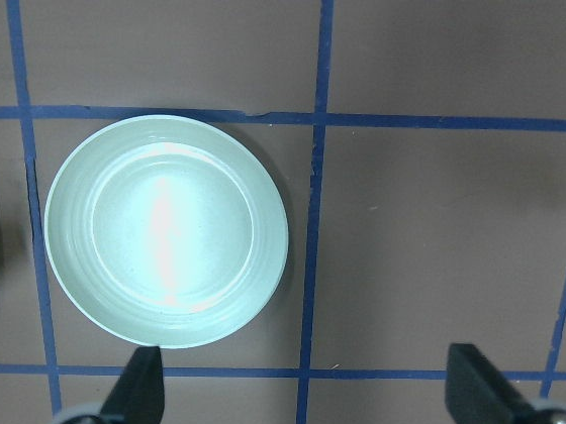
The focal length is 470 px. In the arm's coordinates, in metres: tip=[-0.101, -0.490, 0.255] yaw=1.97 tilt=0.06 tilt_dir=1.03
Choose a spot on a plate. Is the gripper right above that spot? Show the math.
Plate: pixel (166, 231)
Going straight down, the gripper lands at: (279, 214)
Error right in the picture ≈ -0.097 m
Error up in the picture ≈ -0.017 m
Picture right, in the arm's axes = (cos(yaw), sin(yaw)) = (cos(1.97), sin(1.97)) = (-0.389, 0.921)
Picture up, in the arm's axes = (-sin(yaw), cos(yaw)) = (-0.921, -0.389)
Move = error right × picture right + error up × picture up = -0.097 × (-0.389, 0.921) + (-0.017) × (-0.921, -0.389) = (0.053, -0.083) m
Target = tip + move = (-0.101, -0.490) + (0.053, -0.083) = (-0.048, -0.573) m
Distance to move = √(0.053² + (-0.083)²) = 0.098 m
Lined up (within 0.02 m)? 0.098 ≥ 0.02, so no
